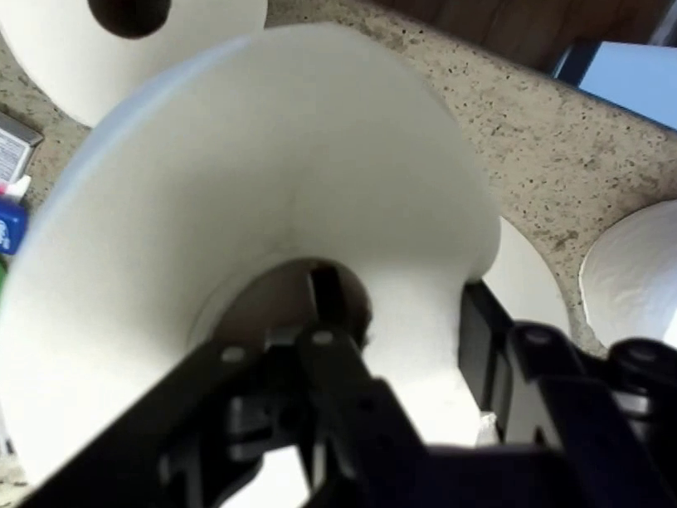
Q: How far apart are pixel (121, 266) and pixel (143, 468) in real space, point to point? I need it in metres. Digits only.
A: 0.048
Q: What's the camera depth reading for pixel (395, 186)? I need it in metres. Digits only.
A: 0.137
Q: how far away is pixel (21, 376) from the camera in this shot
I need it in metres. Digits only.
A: 0.122
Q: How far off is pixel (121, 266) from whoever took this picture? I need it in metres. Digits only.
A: 0.122
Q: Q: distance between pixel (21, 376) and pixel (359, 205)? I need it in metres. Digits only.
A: 0.081
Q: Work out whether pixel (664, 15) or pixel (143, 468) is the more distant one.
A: pixel (664, 15)
